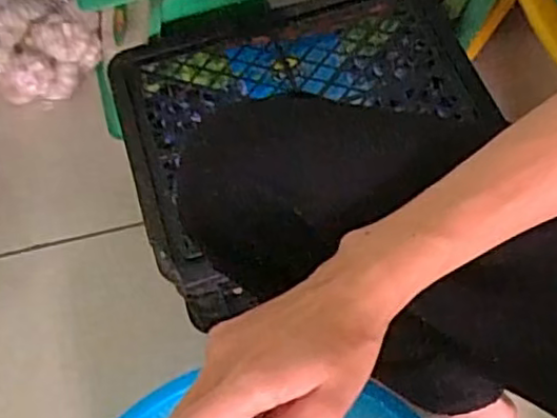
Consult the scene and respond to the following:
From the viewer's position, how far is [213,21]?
88.5cm

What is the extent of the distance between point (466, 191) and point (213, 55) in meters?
0.539

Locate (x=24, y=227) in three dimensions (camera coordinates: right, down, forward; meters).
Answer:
(-0.341, 0.025, 0.965)

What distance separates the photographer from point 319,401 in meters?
0.331

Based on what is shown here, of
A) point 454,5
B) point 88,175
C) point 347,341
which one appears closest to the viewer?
point 347,341

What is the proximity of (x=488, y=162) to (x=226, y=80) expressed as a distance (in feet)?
1.654

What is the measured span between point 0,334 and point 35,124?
32.8 centimetres

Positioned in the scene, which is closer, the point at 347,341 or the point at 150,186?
the point at 347,341

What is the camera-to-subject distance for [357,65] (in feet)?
2.753

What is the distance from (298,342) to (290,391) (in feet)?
0.079

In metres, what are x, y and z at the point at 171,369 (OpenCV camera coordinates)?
(-0.127, 0.191, 0.847)

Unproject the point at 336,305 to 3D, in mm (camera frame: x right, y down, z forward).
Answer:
(30, 50, 359)

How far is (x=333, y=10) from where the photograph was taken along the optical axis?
34.52 inches

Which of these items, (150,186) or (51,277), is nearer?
(150,186)

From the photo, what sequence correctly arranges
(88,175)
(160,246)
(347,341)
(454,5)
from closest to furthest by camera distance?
(347,341)
(160,246)
(454,5)
(88,175)

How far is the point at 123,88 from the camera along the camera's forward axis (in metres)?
0.847

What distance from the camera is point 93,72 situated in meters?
1.096

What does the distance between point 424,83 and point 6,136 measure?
616 millimetres

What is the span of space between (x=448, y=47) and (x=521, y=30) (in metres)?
0.222

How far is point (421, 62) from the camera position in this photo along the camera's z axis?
0.834 meters

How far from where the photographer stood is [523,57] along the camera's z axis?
1010mm

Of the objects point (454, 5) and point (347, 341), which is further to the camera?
point (454, 5)

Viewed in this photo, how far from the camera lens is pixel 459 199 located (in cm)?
37.6
